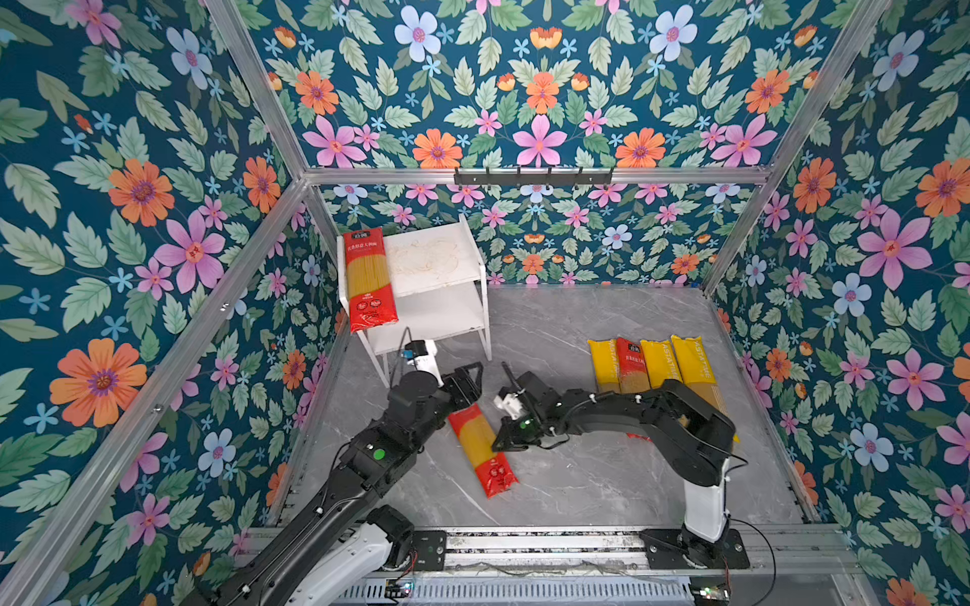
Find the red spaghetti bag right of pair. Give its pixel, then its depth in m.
(371, 296), 0.721 m
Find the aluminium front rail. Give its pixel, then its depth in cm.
(623, 550), 76.5 cm
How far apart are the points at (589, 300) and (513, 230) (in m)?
0.335
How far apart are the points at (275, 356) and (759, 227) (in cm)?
130.9
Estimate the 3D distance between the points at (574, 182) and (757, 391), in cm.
77.1
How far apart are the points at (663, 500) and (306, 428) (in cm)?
90.5
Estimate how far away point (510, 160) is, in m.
0.930
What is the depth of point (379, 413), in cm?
96.1
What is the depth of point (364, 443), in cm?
52.9
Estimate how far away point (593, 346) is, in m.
1.062
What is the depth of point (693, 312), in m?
1.162
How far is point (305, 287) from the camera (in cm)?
101.6
